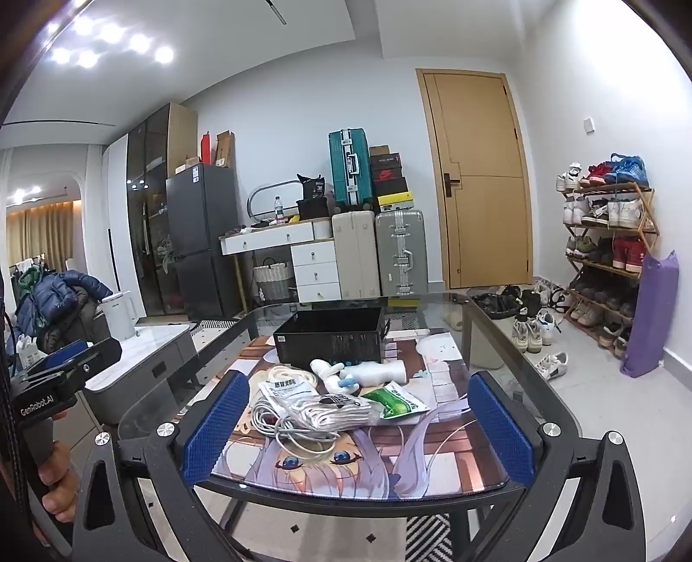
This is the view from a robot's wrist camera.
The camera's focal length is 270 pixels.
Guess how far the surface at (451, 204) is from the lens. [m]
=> 2.122 metres
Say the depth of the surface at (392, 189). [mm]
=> 1835 millimetres
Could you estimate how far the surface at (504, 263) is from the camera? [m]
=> 2.205 metres
